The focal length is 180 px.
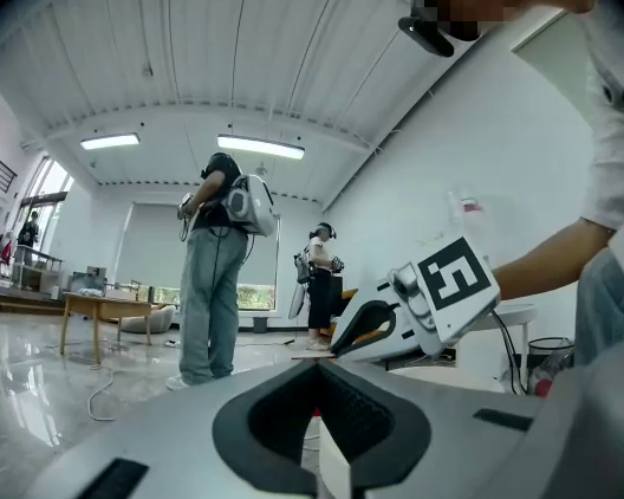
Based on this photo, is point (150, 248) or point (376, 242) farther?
point (150, 248)

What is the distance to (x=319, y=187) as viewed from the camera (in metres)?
3.737

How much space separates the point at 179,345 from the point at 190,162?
9.960 feet

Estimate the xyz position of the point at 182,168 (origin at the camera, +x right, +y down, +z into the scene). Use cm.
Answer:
(-245.5, -160.2, 291.6)

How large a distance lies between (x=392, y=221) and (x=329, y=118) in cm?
165.6

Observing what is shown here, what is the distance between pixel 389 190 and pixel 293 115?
1640 mm

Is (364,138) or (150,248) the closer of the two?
(364,138)

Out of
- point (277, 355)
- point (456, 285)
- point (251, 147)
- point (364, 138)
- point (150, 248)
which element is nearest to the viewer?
point (456, 285)

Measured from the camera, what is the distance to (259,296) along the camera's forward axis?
11.377 feet

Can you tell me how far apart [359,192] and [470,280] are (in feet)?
10.113

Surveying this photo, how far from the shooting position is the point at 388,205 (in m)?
2.252

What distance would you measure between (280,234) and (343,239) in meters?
1.381

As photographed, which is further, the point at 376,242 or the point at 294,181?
the point at 294,181

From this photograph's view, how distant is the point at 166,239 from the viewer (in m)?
3.174

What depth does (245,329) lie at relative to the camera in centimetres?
302.7

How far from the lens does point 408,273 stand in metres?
0.166

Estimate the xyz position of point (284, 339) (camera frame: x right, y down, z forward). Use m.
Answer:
(-0.420, 1.341, 2.445)

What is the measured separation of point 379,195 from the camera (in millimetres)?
2429

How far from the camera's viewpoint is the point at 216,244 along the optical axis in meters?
0.879

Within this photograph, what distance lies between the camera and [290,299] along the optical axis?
137.93 inches

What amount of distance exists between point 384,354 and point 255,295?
3.594m

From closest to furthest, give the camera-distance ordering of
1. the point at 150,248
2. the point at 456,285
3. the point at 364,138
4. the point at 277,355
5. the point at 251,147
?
the point at 456,285
the point at 277,355
the point at 251,147
the point at 364,138
the point at 150,248

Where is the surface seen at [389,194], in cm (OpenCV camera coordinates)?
(101.1, -73.9, 223.3)
